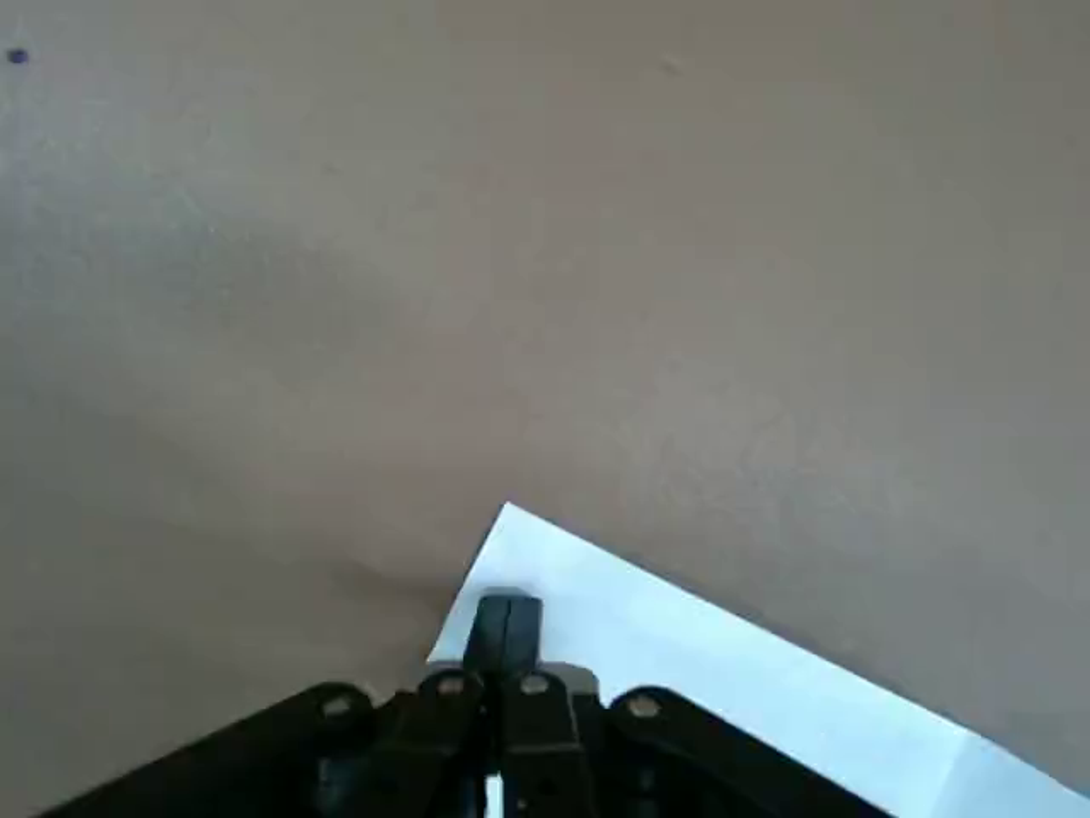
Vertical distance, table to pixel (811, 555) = 0 inches.
